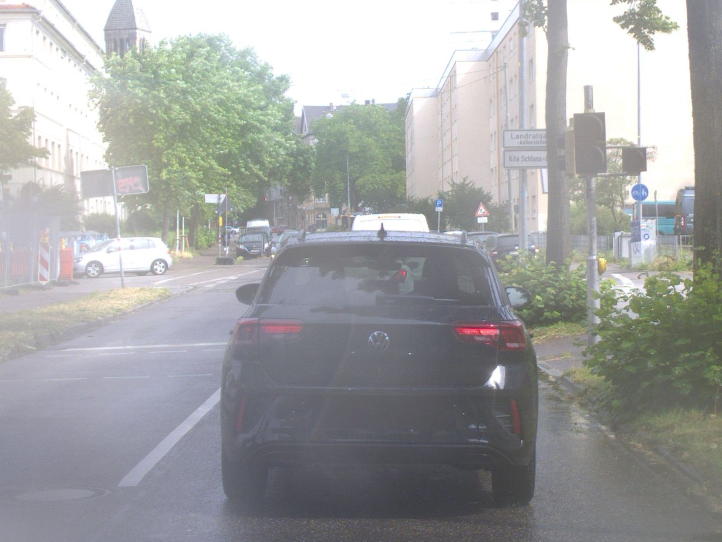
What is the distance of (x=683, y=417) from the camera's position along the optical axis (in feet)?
41.5

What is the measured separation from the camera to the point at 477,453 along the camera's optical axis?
859cm

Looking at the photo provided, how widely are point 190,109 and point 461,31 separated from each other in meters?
50.0

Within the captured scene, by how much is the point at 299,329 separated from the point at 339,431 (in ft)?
1.98

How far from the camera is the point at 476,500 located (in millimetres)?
8646

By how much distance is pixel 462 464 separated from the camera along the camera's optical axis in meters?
8.58

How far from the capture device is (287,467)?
8678mm

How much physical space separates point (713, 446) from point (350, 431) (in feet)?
11.9

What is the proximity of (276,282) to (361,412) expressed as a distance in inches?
31.6

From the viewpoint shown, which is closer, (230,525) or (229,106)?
(230,525)

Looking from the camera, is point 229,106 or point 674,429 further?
point 229,106

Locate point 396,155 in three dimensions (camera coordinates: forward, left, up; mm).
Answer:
(30551, -656, 2115)

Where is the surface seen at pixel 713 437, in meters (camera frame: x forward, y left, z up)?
(11.75, -2.50, -1.17)

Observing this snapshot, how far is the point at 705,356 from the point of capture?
1295 centimetres

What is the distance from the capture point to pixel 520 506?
860cm

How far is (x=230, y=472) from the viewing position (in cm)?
870

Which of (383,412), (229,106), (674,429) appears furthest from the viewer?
(229,106)

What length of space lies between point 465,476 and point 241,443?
46.4 inches

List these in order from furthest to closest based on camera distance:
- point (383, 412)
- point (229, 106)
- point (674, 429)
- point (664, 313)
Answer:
point (229, 106) > point (664, 313) > point (674, 429) > point (383, 412)

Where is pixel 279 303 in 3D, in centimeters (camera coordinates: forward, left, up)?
(879, 43, -17)

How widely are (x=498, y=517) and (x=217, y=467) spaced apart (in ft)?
4.91

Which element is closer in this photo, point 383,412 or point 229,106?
point 383,412

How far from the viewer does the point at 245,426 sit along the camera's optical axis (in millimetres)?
8746
